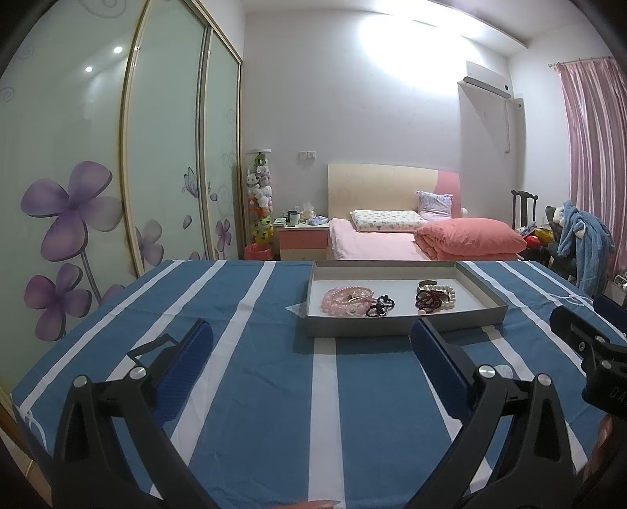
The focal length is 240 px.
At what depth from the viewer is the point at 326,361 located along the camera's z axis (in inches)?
10.47

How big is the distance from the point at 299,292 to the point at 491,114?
3242 mm

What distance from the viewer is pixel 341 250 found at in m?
1.576

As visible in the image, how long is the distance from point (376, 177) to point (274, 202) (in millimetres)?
1042

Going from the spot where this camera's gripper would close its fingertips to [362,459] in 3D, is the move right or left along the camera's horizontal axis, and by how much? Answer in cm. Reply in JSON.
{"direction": "right", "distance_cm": 4.1}

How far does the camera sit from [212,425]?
0.172 metres

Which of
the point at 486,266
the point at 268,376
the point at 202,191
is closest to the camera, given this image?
the point at 268,376

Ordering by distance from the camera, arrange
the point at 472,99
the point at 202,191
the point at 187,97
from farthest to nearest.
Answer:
the point at 472,99
the point at 202,191
the point at 187,97

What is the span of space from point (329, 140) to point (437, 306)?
2183 mm

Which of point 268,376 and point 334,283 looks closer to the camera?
point 268,376

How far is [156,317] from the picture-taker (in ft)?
1.094

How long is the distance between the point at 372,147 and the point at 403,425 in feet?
7.919

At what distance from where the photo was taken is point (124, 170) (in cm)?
67.2

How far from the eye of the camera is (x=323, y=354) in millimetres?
277

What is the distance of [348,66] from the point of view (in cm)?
189.7

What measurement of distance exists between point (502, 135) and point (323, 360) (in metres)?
3.364

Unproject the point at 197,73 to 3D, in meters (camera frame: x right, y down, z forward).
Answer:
(-0.792, -1.247, 1.152)

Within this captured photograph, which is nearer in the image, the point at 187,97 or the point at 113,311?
the point at 113,311

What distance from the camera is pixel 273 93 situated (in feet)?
6.589

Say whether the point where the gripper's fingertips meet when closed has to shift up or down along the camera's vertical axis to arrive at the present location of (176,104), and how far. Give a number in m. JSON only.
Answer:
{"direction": "up", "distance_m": 0.903}

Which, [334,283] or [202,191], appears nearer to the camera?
[334,283]

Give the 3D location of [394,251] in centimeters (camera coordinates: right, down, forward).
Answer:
(53.8, -2.5, 152.5)

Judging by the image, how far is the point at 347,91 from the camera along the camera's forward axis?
1.998 m

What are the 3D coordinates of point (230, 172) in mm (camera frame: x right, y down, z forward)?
(-751, -757, 2009)

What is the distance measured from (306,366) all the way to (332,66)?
264.8 cm

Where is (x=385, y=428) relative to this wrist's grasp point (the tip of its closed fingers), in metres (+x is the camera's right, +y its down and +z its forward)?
(0.066, 0.125, 0.042)

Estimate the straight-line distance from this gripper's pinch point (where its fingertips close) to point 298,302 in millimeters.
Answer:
273
